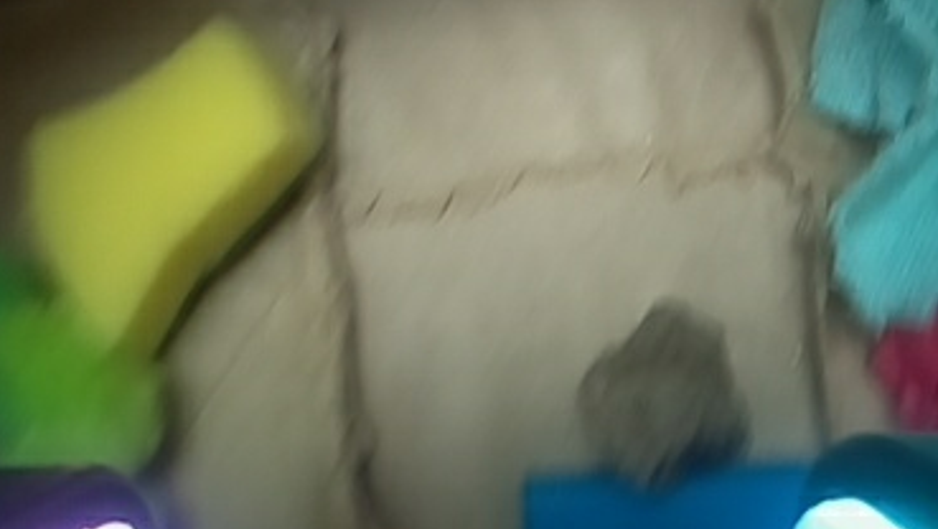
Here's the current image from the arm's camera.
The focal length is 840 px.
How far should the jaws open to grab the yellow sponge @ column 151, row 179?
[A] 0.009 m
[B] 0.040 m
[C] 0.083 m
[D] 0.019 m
[B] 0.040 m
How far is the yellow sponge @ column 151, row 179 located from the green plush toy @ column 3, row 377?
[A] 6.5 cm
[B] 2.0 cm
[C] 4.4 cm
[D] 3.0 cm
[C] 4.4 cm
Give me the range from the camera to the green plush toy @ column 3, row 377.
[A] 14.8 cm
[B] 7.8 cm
[A] 14.8 cm
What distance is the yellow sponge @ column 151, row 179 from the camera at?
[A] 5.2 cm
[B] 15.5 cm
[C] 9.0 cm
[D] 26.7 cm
[B] 15.5 cm
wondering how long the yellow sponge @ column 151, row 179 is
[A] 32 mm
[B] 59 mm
[B] 59 mm
